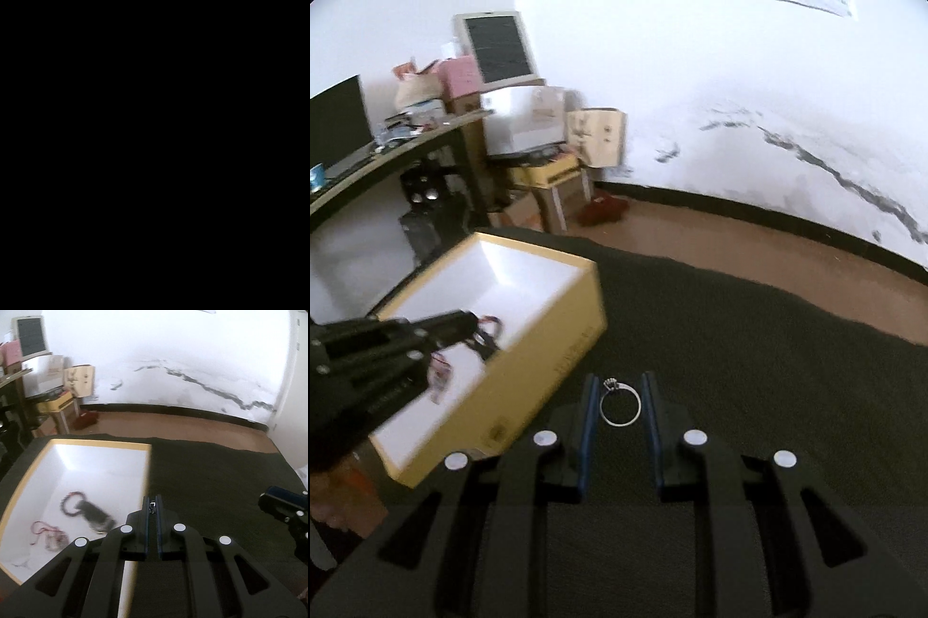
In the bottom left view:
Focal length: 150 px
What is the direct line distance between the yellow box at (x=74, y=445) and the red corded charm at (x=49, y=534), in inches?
8.4 inches

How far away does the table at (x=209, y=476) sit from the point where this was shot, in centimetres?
38.3 centimetres

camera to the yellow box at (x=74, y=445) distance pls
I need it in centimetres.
29.7 centimetres

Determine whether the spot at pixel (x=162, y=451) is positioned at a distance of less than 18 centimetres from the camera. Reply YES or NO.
NO

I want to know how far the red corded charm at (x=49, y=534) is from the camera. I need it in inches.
8.9 inches

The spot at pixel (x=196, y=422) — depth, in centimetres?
150.0 centimetres

